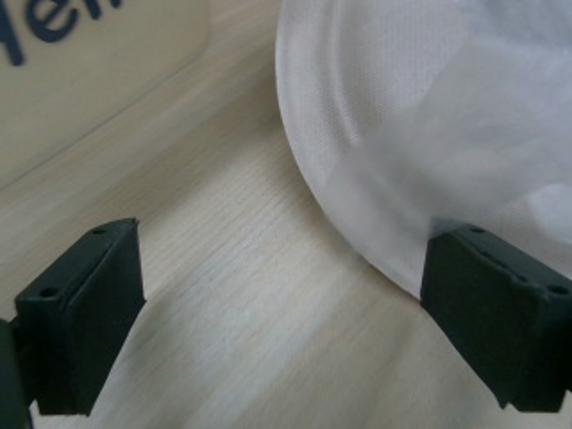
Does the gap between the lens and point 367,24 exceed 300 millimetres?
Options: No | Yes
No
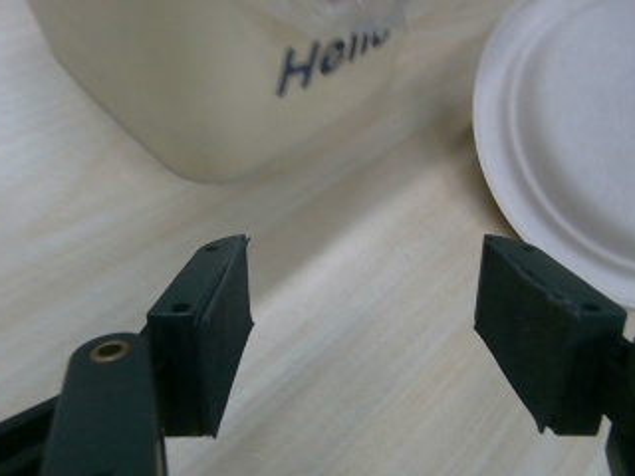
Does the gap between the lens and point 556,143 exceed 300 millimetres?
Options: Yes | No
No
